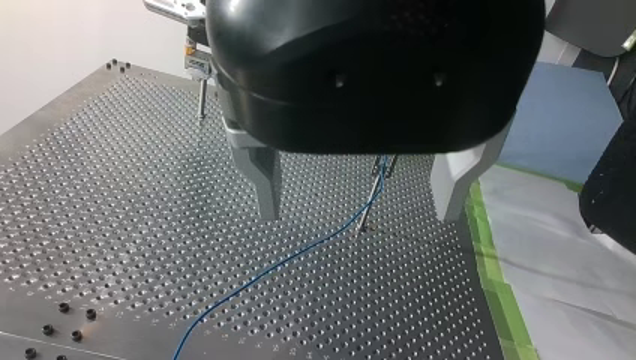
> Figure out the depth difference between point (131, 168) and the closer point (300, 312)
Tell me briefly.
Around 6.2 inches, I think.
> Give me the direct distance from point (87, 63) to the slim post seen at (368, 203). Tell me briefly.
It comes to 49.5 inches.
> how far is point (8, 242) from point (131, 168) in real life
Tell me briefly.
Just about 8.5 inches.
